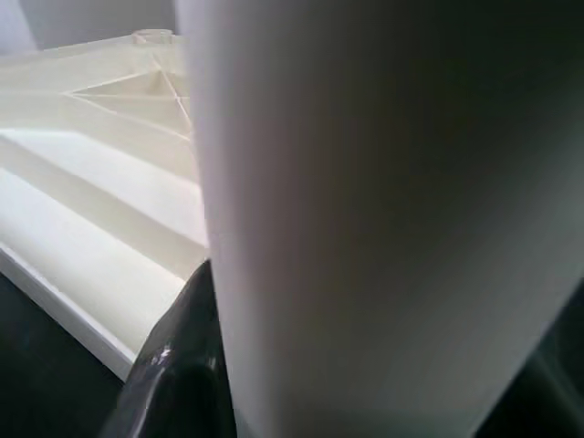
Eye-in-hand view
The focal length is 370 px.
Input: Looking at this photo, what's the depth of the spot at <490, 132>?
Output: ~44 mm.
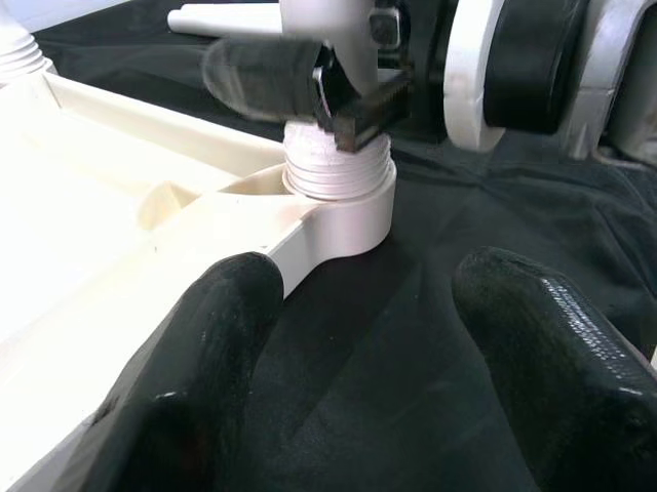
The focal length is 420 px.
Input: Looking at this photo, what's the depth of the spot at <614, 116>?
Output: ~115 mm.
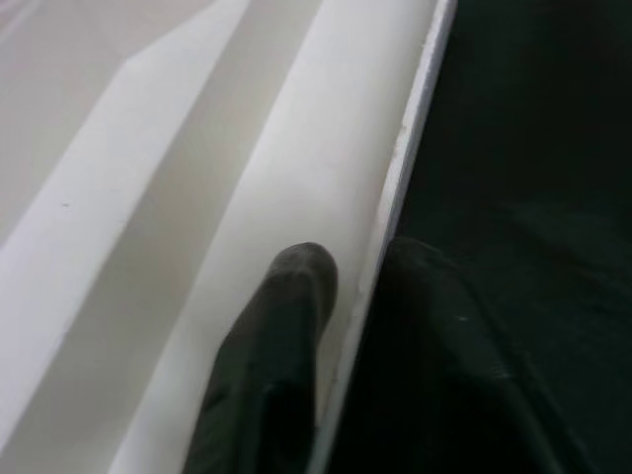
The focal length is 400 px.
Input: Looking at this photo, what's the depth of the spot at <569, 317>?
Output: ~98 mm.
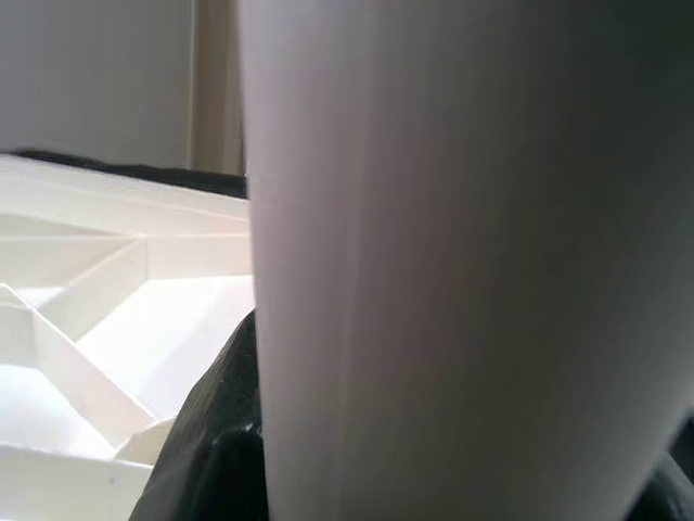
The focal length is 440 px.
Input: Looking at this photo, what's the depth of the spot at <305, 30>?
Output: ~49 mm.
